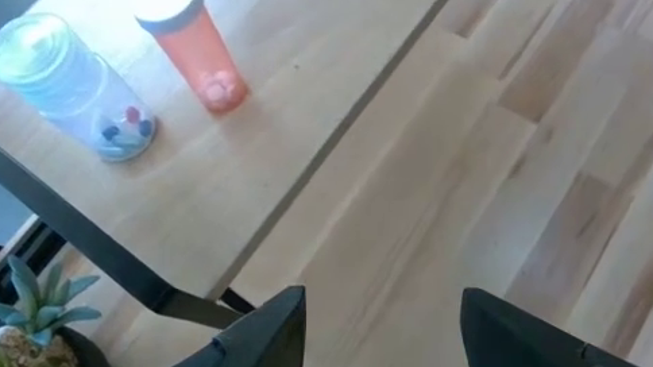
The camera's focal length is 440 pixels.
> Is the small white-capped plastic bottle located at (42,61) sitting left or right of the fingertips?
1: left
2: right
1
> In this wrist-cam shot, is the plant located at (42,315) on the left or the right side of the fingers?
1: left
2: right
1
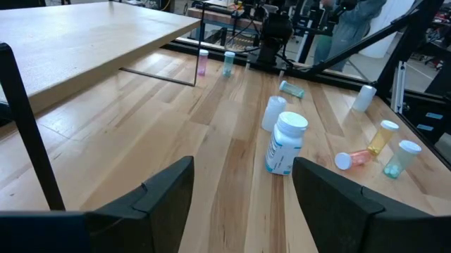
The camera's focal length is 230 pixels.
> Is the white cap located at (407,145) sitting left or right of the fingertips?
1: left
2: right
2
> In this wrist-cam shot, is the white jar located at (285,143) on the left or the right side of the fingers?
1: left
2: right
2
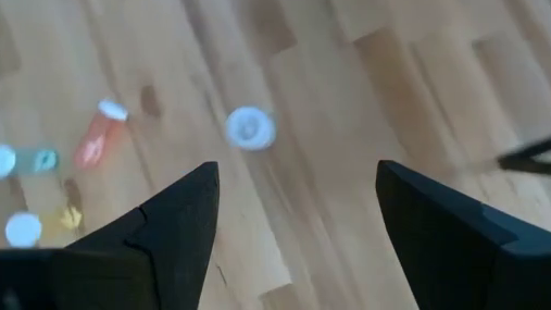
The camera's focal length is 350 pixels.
> Is the pale round cap located at (249,121) sitting left or right of the fingertips?
1: right
2: left
2
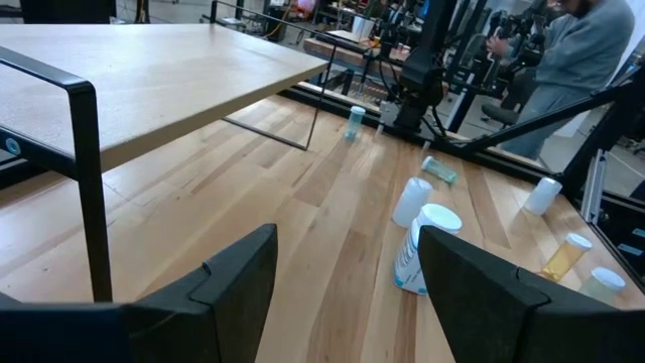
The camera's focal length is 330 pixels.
> Is the white cap located at (603,273) sitting left or right of the fingertips?
1: right
2: left
1
